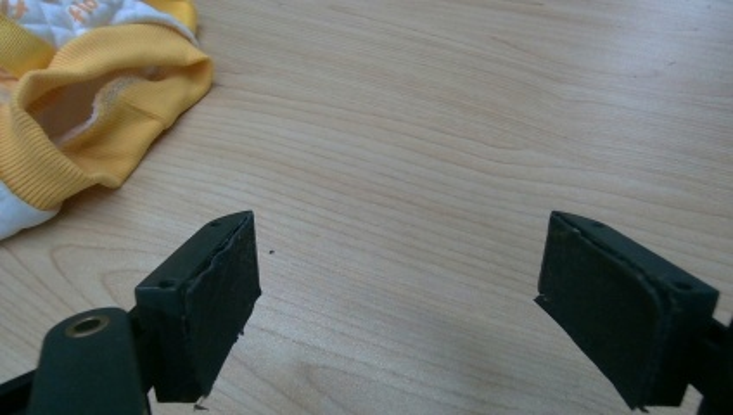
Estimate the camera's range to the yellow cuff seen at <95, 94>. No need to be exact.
Approximately 17 cm.
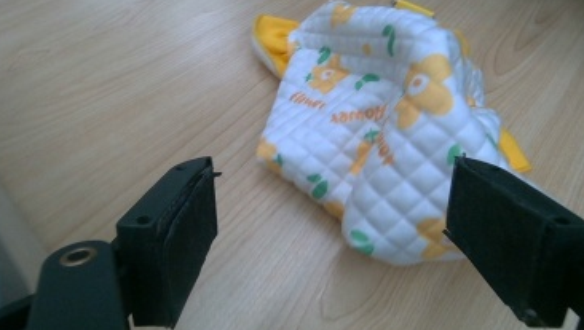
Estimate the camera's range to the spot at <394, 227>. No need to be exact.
Approximately 16 cm.
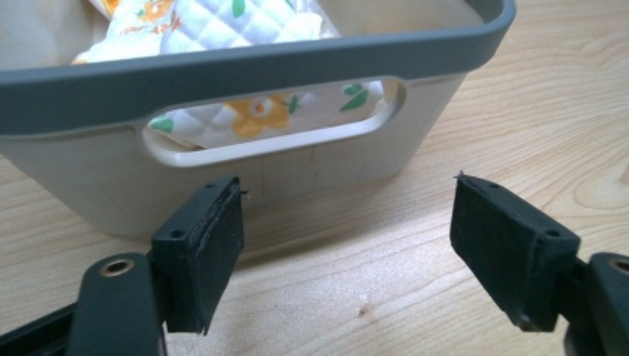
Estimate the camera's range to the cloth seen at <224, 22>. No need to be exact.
Approximately 11 cm.
